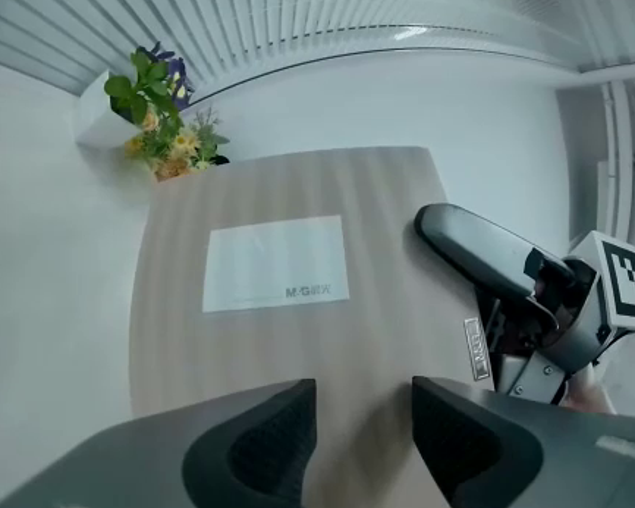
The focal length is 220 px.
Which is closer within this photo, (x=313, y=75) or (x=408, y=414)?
(x=408, y=414)

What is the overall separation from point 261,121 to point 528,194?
4.314ft

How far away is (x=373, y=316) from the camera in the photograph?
12.1cm

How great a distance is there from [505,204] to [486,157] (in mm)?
275

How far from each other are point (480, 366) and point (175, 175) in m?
0.480

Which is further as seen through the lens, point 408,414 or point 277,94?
point 277,94

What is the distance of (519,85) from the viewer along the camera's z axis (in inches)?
26.67

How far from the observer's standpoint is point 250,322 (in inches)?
5.34

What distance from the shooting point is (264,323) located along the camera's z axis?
13.3 centimetres

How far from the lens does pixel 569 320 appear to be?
7.9cm

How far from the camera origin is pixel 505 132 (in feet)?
2.445

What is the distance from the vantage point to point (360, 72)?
0.478 m

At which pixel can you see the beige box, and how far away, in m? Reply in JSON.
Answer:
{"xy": [276, 320], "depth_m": 0.133}

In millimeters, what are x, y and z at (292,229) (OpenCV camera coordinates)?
(-17, -16, 150)

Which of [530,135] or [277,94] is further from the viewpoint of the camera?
[530,135]

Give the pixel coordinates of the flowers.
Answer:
(163, 115)

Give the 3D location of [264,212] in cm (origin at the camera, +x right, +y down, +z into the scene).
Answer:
(-3.8, -2.9, 15.9)

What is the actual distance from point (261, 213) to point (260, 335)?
0.082 m

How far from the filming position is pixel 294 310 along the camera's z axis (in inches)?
5.20
